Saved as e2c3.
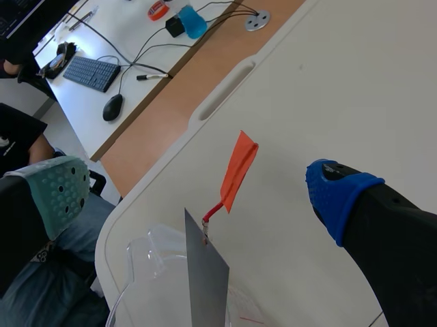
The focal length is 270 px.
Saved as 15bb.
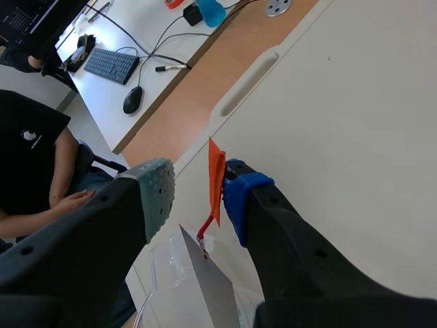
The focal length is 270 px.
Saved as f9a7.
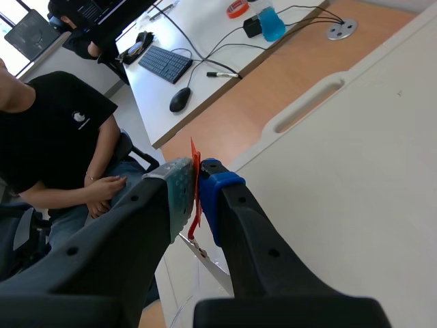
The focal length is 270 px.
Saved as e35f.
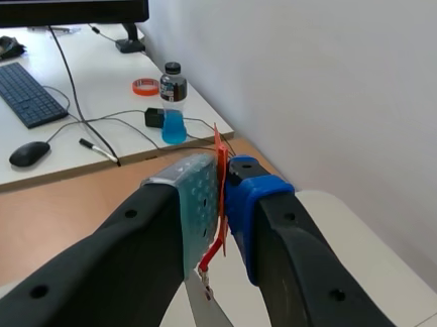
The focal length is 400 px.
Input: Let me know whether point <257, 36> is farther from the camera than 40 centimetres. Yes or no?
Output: Yes
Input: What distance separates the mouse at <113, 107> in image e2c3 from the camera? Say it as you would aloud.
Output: Eighty-three centimetres
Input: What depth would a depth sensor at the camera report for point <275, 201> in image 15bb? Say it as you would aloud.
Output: Nine centimetres
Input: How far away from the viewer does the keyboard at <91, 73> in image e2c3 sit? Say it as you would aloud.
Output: One hundred four centimetres
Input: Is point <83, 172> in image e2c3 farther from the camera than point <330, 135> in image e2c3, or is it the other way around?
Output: Point <330, 135> in image e2c3
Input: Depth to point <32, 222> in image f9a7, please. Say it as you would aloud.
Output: One hundred eighteen centimetres
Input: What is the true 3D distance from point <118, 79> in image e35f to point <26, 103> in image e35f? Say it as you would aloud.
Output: Thirty centimetres
